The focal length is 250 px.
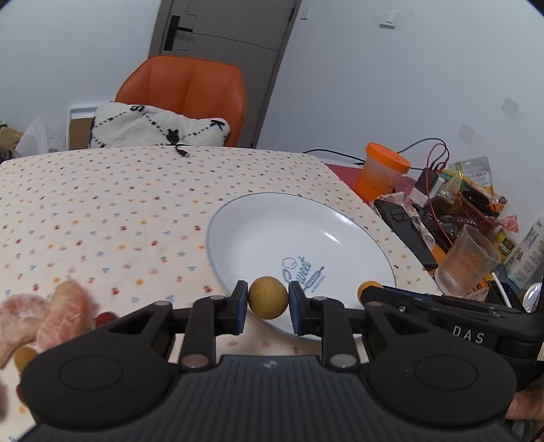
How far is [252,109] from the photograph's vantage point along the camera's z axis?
5.540 feet

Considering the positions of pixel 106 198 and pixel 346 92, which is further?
pixel 346 92

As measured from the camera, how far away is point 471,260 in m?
0.29

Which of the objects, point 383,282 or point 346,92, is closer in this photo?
point 383,282

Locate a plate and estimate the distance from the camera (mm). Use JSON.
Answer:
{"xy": [272, 218], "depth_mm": 313}

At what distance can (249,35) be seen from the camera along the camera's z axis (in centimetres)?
129.8

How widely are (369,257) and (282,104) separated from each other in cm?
151.0

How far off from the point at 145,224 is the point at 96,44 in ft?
4.98

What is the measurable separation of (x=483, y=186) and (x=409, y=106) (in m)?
0.44

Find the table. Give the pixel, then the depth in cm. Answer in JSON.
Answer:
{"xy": [102, 204], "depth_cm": 27.1}

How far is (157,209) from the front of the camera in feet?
0.97

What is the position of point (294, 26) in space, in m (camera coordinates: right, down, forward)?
(0.169, -1.365, 1.321)

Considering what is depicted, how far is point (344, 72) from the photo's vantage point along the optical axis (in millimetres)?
1060

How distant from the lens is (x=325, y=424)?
3.8cm

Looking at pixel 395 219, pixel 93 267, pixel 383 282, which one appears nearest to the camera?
pixel 93 267

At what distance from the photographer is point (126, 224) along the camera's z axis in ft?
0.85

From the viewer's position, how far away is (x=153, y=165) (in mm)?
378

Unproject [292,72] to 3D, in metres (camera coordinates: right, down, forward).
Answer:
(0.145, -0.999, 1.413)

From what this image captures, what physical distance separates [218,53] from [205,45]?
0.10 m
